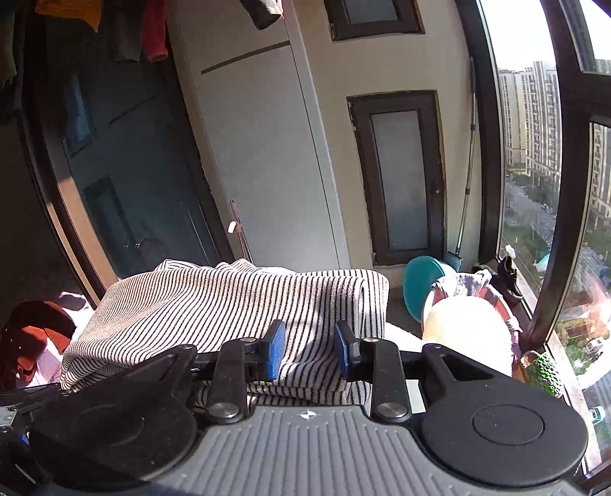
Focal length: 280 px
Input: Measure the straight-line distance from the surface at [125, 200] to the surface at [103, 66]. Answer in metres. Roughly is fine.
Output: 0.9 meters
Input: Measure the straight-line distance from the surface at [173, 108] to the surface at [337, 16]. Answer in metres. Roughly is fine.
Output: 1.0 meters
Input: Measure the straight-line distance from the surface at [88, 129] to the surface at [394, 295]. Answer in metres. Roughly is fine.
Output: 2.2 meters
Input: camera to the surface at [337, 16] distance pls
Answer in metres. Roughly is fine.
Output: 1.0 meters
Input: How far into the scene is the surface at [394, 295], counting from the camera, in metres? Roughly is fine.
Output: 1.7 meters
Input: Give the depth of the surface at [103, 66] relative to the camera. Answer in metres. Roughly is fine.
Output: 1.0 meters
